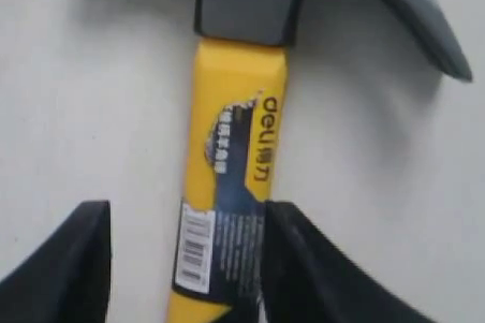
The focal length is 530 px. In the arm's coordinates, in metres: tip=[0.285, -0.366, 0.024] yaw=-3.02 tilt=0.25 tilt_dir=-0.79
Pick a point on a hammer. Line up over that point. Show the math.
Hammer: at (237, 128)
Spot straight below the gripper: (201, 211)
Error right in the picture: about 0.009 m
Error up in the picture: about 0.022 m
Picture right, in the arm's axes = (cos(yaw), sin(yaw)) = (cos(-3.02), sin(-3.02)) = (-0.993, -0.121)
Picture up, in the arm's axes = (-sin(yaw), cos(yaw)) = (0.121, -0.993)
Move = error right * picture right + error up * picture up = 0.009 * (-0.993, -0.121) + 0.022 * (0.121, -0.993) = (-0.006, -0.023) m
Target = tip + move = (0.285, -0.366) + (-0.006, -0.023) = (0.279, -0.389) m
Distance to move = sqrt((-0.006)^2 + (-0.023)^2) = 0.024 m
Lined up already (within 0.02 m)? 0.024 >= 0.02, so no
